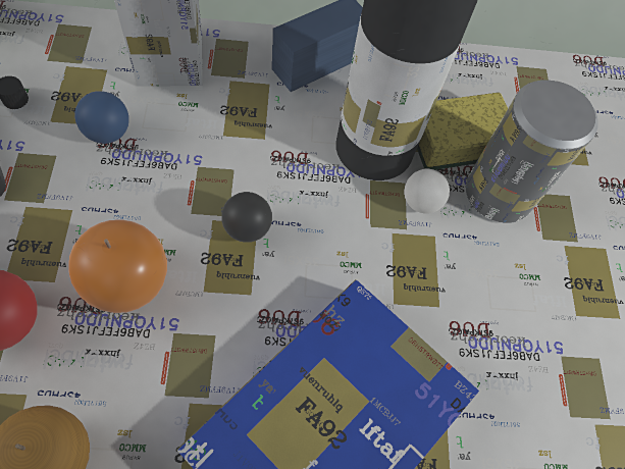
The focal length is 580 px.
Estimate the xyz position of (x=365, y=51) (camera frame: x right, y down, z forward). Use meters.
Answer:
(0.039, -0.134, 0.433)

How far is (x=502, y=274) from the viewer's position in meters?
0.513

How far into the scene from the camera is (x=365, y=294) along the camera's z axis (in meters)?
0.462

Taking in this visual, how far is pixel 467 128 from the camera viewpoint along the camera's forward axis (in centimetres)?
54.4

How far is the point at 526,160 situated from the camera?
1.493 feet

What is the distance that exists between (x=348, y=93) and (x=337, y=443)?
10.96 inches

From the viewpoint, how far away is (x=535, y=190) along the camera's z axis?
484 millimetres

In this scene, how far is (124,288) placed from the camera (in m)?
0.420

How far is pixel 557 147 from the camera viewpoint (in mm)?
433

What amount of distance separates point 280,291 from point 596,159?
34.7 cm

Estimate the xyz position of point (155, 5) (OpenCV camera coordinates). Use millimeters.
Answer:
(-131, -191, 494)

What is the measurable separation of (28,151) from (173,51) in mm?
160

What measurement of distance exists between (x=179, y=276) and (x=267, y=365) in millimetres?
115

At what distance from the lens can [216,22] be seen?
62.4 centimetres

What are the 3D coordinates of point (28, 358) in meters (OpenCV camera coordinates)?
(-0.219, 0.095, 0.444)

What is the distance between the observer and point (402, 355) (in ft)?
1.445
